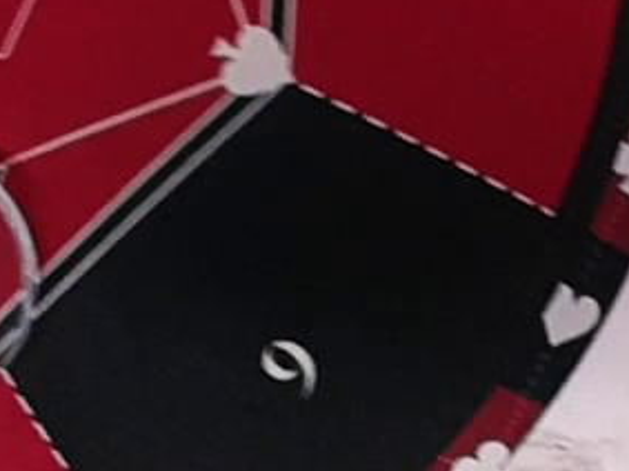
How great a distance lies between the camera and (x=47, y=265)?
162 millimetres

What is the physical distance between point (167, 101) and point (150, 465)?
0.272 feet

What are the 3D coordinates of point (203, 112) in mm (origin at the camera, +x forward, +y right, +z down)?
(162, -24, -27)

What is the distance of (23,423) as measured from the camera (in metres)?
0.17

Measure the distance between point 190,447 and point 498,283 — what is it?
8.1cm

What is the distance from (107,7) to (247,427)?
99 millimetres

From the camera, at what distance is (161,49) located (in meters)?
0.16

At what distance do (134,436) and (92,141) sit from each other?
2.66 inches

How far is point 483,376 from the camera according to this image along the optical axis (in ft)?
0.58

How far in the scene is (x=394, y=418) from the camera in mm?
174

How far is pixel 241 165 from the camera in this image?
165 millimetres

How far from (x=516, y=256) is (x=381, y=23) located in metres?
0.06

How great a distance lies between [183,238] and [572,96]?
0.311 ft

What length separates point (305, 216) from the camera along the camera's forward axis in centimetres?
16.7

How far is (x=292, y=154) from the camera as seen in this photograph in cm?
16.5

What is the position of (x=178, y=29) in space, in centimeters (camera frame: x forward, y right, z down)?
(16.0, -2.9, -4.5)

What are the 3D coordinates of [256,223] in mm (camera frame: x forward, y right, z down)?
(166, -13, -3)

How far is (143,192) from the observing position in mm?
163
